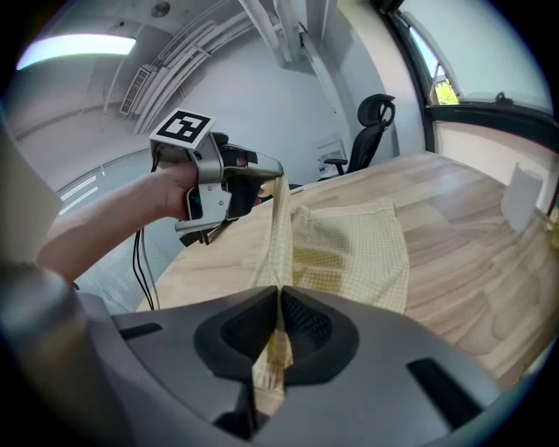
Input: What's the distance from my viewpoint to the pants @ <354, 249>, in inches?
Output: 8.3 inches
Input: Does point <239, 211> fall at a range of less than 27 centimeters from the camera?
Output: yep
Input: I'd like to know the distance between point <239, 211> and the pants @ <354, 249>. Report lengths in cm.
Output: 20.7 centimeters
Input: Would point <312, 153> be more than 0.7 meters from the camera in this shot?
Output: yep
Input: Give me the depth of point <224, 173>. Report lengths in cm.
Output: 16.5 centimeters
